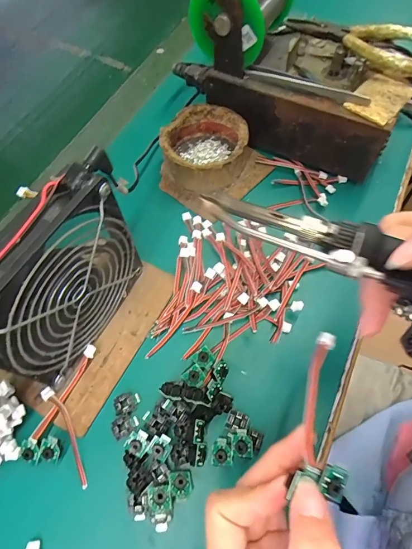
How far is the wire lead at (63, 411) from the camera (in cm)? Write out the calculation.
Opposite edges: (43, 389), (87, 486)
Real size ~ 7.7 cm
Size in the image = sqrt((87 - 43)**2 + (486 - 389)**2) = 107 px
Focal length ~ 340 px
Distance from the camera = focal length * real size / size in the image = 340 * 7.7 / 107 = 24.5 cm
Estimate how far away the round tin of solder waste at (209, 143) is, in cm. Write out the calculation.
Opposite edges: (204, 103), (204, 193)
Real size ~ 9.2 cm
Size in the image = 193 - 103 = 90 px
Distance from the camera = focal length * real size / size in the image = 340 * 9.2 / 90 = 34.8 cm
